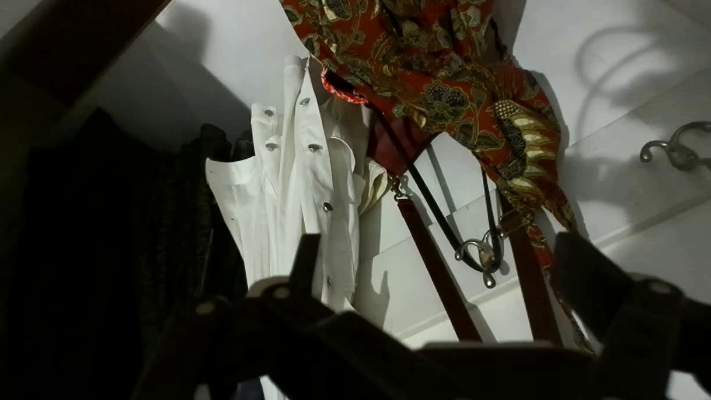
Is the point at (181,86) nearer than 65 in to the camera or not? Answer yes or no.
Yes
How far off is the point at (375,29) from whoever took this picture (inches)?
The depth is 23.9 in.
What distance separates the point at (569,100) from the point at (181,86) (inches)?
Approximately 31.5 in.
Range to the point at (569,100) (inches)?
Close to 23.2 in.
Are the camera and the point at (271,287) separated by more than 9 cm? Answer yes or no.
Yes
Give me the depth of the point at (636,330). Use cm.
Its depth is about 9.1 cm.
